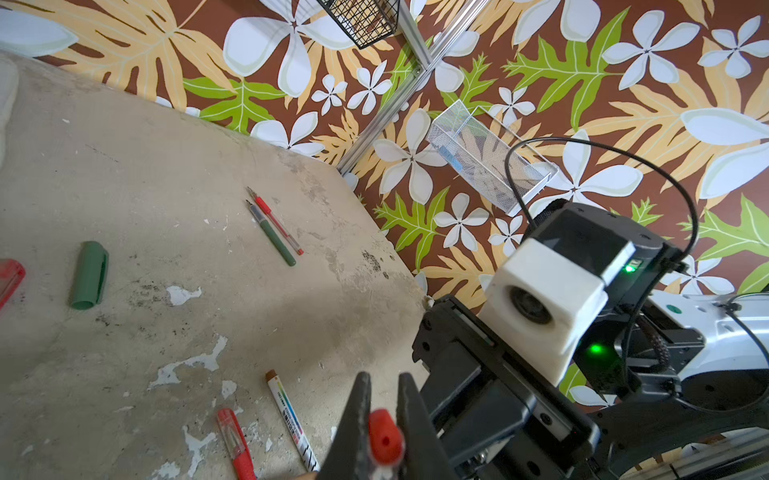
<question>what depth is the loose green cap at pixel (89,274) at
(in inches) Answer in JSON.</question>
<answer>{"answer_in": 8.4}</answer>
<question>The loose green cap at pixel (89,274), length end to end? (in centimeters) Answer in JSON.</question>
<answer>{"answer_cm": 5.6}</answer>
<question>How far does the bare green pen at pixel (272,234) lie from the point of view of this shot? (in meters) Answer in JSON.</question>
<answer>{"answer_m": 0.407}</answer>
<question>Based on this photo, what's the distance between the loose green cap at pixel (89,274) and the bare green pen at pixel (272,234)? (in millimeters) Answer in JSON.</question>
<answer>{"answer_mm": 207}</answer>
